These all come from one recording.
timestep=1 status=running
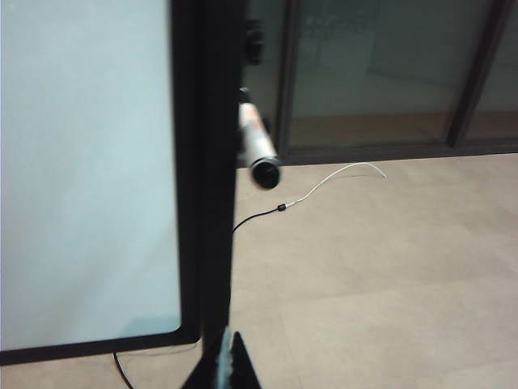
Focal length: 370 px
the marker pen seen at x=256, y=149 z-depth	18.9 centimetres
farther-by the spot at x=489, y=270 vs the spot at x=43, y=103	128.5 centimetres
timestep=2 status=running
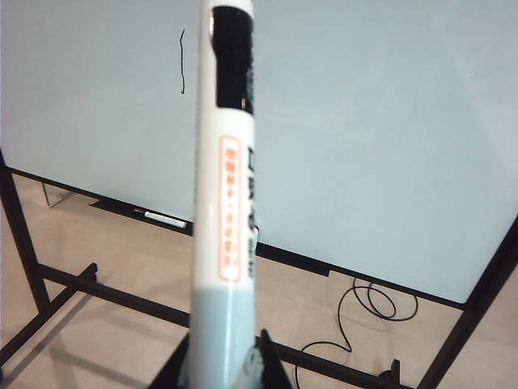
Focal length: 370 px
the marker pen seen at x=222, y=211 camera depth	8.8 centimetres
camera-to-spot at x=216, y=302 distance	8.3 centimetres
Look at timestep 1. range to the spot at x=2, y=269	23.5 centimetres
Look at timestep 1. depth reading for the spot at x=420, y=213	179.3 centimetres
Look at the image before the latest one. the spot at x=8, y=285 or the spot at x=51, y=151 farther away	The spot at x=8, y=285
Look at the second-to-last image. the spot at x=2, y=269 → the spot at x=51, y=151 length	9.3 centimetres
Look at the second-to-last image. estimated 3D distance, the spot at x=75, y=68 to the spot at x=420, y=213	182.7 centimetres
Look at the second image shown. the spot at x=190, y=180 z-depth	82.2 centimetres
